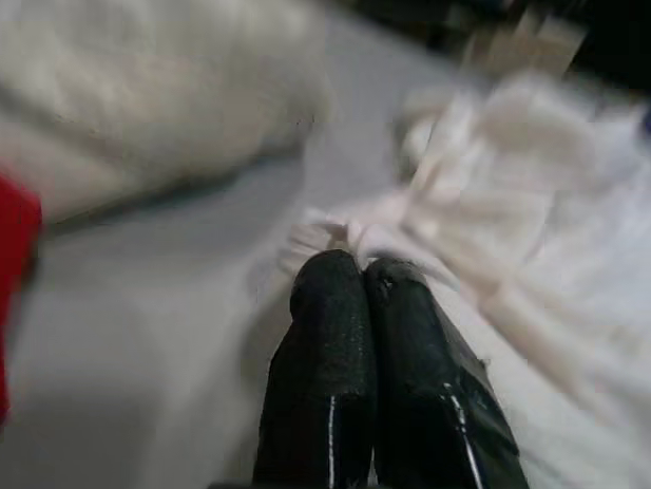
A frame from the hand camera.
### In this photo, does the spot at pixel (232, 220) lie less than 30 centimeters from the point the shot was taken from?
Yes

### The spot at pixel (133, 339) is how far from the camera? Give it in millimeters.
About 131 millimeters.

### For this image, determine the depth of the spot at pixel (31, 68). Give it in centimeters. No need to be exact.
Approximately 14 centimeters.

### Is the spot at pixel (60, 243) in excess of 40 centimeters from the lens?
No

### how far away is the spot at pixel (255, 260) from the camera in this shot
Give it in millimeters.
Its depth is about 171 millimeters.

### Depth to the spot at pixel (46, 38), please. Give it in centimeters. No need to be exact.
That's 14 centimeters.

